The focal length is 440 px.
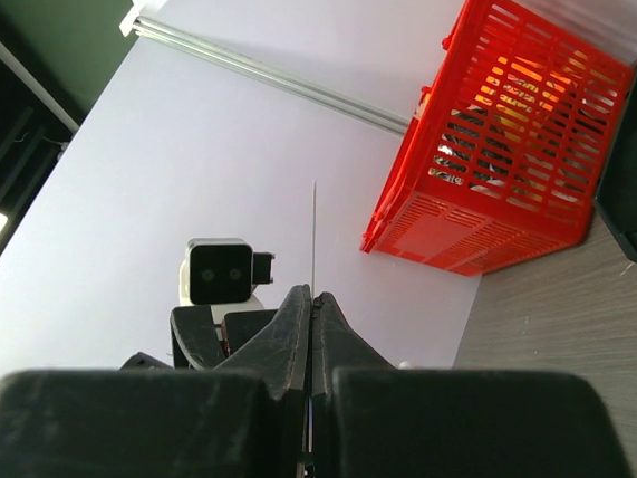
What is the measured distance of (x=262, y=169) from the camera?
94.6 centimetres

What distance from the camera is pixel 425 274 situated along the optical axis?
0.900m

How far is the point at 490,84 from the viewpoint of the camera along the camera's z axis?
532 millimetres

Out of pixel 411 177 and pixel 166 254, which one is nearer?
pixel 411 177

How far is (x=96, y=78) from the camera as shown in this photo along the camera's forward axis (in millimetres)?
2743

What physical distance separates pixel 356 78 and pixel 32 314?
79.4 centimetres

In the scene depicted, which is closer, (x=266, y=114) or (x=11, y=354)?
(x=11, y=354)

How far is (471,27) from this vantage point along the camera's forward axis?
53.8cm

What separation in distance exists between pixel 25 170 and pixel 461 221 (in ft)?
11.533

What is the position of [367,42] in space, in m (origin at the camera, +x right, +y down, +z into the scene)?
(0.091, -0.361, 0.810)

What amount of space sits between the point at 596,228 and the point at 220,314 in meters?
0.452

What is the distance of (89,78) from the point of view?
2771mm

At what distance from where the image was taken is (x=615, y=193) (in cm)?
37.5

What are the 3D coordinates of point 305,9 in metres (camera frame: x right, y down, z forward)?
(-0.024, -0.416, 0.797)

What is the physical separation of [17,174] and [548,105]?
11.638 ft

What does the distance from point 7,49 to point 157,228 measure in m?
2.953

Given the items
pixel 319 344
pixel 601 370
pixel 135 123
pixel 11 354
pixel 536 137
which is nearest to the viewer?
pixel 319 344

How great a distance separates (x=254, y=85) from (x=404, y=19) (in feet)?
1.286

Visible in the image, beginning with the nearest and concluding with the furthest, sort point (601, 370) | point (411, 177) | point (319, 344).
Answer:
1. point (319, 344)
2. point (601, 370)
3. point (411, 177)

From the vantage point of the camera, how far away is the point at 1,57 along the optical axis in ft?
9.497

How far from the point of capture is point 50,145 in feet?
10.603

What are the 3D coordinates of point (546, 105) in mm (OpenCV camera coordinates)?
(282, -165, 540)

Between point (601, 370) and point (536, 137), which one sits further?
point (536, 137)
